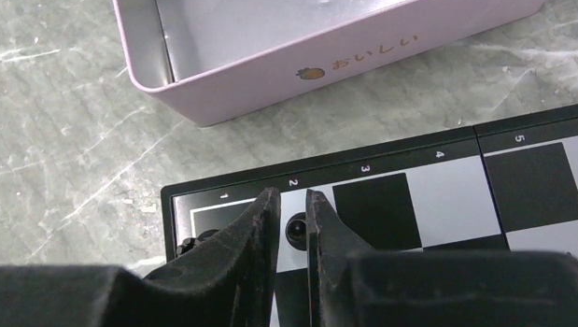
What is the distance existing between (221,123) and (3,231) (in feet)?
0.424

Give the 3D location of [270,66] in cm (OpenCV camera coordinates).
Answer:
(-0.7, -4.0, 16.5)

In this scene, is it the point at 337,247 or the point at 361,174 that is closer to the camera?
the point at 337,247

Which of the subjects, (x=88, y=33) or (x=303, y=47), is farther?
(x=88, y=33)

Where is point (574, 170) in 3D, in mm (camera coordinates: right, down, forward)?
(115, 3, 157)

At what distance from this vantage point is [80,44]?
0.231m

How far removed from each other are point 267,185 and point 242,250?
89mm

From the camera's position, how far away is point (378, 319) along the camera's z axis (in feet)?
0.104

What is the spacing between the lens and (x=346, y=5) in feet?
0.669

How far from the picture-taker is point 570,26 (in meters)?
0.182

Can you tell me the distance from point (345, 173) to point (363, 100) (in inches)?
1.66

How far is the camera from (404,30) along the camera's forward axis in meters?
0.166

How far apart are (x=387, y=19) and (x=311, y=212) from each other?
8.4 cm

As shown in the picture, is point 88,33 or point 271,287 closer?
point 271,287

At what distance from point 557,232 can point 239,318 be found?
0.461 ft

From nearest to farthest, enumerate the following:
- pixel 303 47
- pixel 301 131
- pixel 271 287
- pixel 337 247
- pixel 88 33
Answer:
pixel 337 247 < pixel 271 287 < pixel 303 47 < pixel 301 131 < pixel 88 33

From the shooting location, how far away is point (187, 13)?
220 millimetres

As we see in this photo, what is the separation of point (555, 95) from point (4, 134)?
285 mm

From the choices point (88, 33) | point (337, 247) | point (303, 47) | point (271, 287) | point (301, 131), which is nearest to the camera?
point (337, 247)

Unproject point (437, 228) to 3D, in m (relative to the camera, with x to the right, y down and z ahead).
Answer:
(0.061, 0.026, 0.163)

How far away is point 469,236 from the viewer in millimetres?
160

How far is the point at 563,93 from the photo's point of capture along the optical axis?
0.583 ft

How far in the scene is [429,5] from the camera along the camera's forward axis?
152mm
